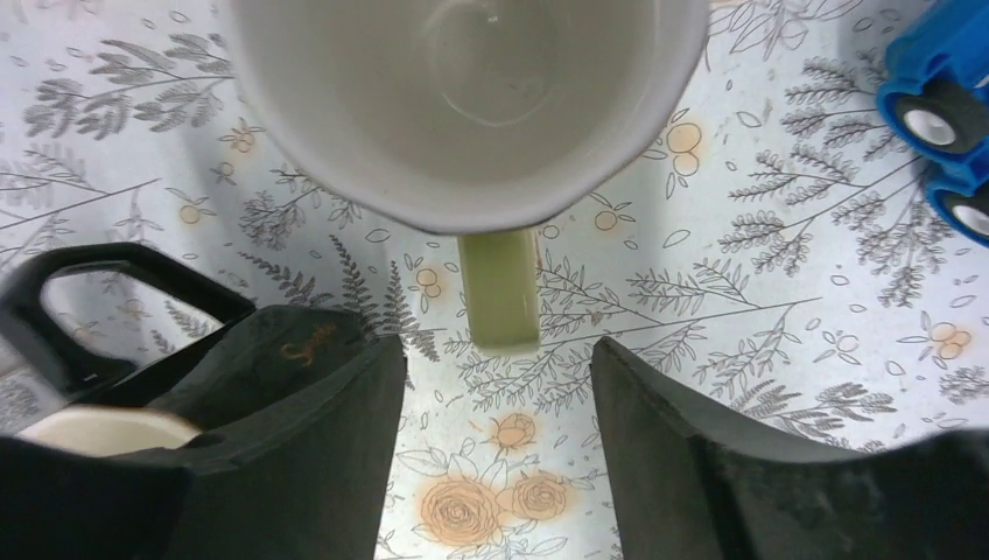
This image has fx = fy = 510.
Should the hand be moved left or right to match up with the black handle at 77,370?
Confirmed: left.
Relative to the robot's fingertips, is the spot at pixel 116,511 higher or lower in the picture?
In the picture, the spot at pixel 116,511 appears lower than the robot's fingertips.
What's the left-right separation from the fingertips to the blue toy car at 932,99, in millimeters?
About 127mm to the right, I think.
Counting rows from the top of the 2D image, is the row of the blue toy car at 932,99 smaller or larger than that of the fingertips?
The row number is smaller for the blue toy car at 932,99.
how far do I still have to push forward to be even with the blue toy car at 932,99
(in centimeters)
5.3cm forward.
